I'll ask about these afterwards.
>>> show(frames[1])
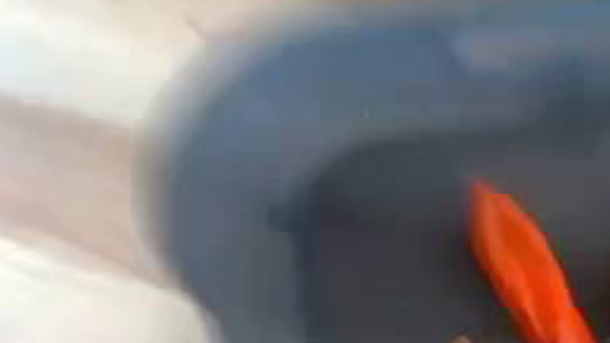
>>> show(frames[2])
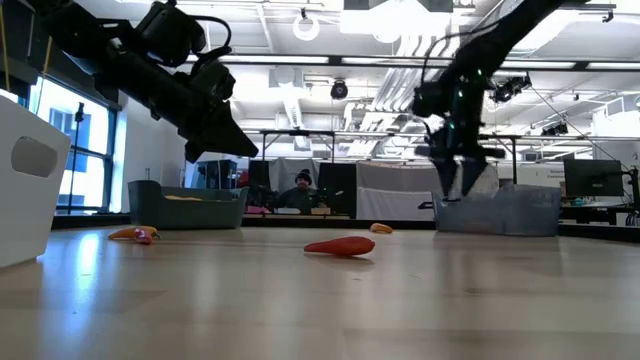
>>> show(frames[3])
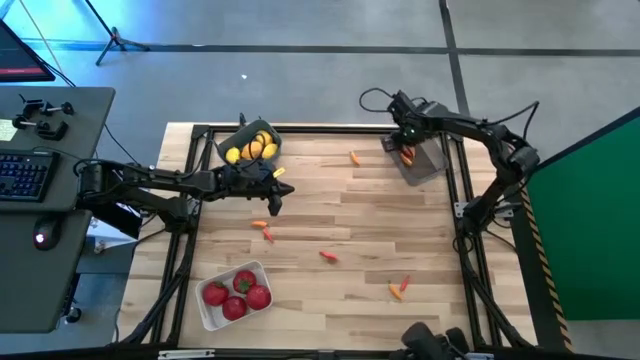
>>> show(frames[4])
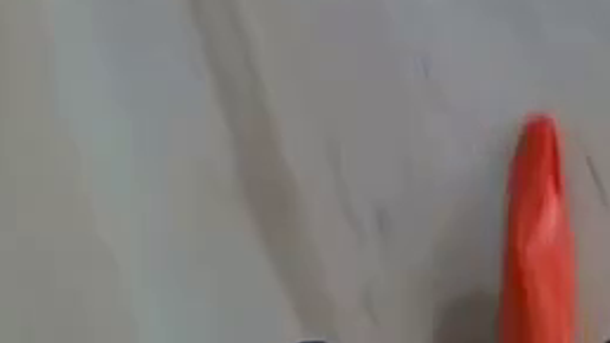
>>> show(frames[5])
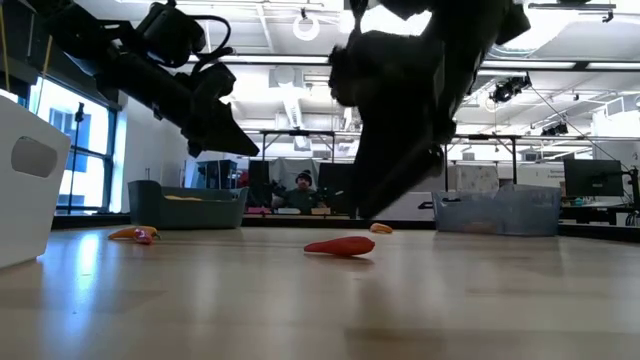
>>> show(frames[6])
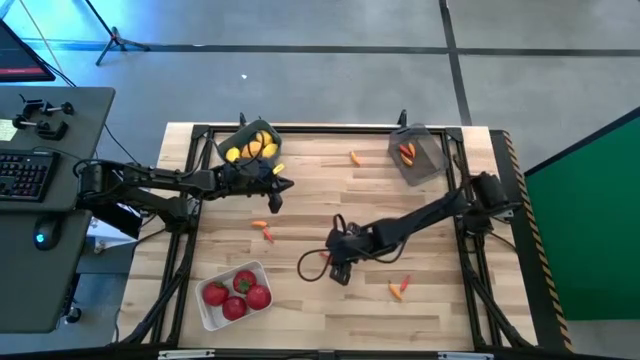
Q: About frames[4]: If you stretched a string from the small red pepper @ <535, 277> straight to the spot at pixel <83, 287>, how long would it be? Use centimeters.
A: 9.8 cm.
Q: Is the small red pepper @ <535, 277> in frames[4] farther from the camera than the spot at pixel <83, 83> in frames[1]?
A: Nope.
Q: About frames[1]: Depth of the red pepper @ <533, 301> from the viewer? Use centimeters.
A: 16.0 cm.
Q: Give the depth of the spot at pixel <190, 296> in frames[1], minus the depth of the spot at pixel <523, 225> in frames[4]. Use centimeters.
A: 4.0 cm.
